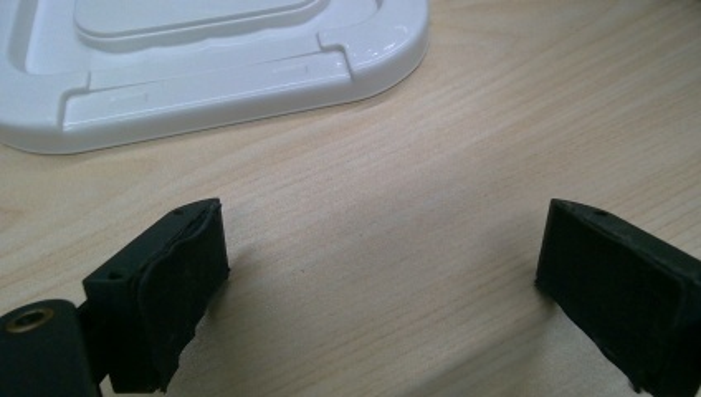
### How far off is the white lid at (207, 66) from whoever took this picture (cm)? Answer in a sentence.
The distance between the camera and the white lid at (207, 66) comes out to 12.7 cm.

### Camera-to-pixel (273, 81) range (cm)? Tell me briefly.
The distance between the lens and pixel (273, 81) is 12.0 cm.

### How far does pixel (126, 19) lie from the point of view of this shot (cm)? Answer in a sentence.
In this image, the depth of pixel (126, 19) is roughly 13.2 cm.

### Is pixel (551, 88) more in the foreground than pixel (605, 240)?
No

